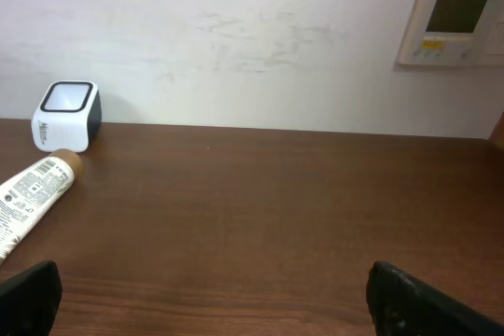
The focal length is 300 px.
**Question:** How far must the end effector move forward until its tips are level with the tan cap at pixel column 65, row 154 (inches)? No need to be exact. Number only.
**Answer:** 12

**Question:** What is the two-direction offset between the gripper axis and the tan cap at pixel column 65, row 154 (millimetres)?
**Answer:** 193 left, 80 down

